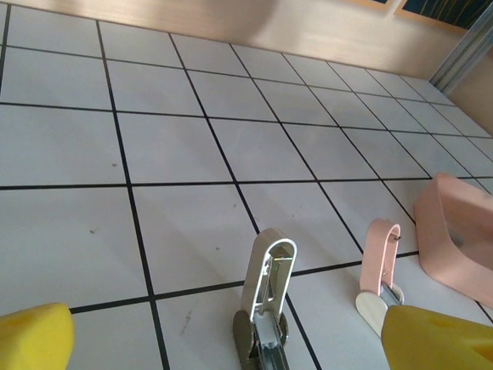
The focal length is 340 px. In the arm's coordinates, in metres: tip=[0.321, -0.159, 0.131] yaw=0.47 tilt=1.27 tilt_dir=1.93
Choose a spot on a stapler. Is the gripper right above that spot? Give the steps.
Stapler: pixel (261, 328)
Going straight down, the gripper lands: below the image
Error right in the image ~ 0.057 m
Error up in the image ~ 0.047 m
Image right, in the arm's axes = (cos(yaw), sin(yaw)) = (cos(0.47), sin(0.47)) = (0.892, 0.453)
Image up, in the arm's axes = (-sin(yaw), cos(yaw)) = (-0.453, 0.892)
Move = error right * image right + error up * image up = 0.057 * (0.892, 0.453) + 0.047 * (-0.453, 0.892) = (0.030, 0.068) m
Goal = tip + move = (0.321, -0.159) + (0.030, 0.068) = (0.351, -0.091) m
Length of the move = sqrt(0.030**2 + 0.068**2) = 0.074 m
Lined up (within 0.02 m)? 0.074 >= 0.02, so no
